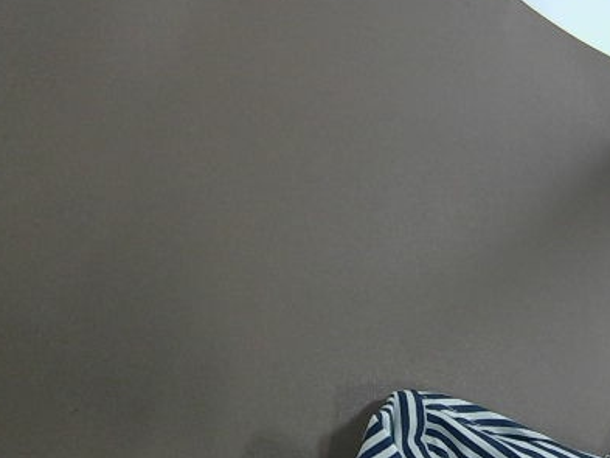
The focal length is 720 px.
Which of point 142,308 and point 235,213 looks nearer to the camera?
point 142,308

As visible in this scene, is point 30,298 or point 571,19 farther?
point 571,19

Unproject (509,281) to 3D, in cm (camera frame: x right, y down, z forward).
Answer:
(9.8, 2.5, 34.0)

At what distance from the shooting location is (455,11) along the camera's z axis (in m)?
0.41

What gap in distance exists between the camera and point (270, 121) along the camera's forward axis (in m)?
0.32

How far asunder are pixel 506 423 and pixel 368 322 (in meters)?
0.07

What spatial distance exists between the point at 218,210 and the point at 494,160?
0.16 meters

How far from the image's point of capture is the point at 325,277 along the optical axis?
300 mm

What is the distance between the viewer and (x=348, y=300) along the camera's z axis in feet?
0.98

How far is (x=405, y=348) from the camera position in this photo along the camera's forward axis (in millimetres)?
300

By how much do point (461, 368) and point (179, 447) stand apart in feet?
0.41

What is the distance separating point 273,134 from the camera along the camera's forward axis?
0.32 metres

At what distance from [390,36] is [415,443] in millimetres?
213

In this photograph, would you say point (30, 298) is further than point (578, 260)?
No

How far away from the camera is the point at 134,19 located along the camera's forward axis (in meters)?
0.32

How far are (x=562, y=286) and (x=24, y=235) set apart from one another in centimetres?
24.6

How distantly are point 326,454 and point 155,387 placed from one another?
6.7 centimetres

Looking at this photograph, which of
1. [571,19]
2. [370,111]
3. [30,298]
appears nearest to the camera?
[30,298]

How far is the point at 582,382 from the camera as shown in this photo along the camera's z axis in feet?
1.09

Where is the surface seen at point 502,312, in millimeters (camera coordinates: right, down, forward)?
(92, 39, 330)

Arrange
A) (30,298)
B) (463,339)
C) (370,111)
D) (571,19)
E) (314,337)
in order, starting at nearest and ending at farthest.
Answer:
1. (30,298)
2. (314,337)
3. (463,339)
4. (370,111)
5. (571,19)

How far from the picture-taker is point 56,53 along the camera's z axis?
296 mm

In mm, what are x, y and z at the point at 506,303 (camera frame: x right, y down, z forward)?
(95, 35, 334)
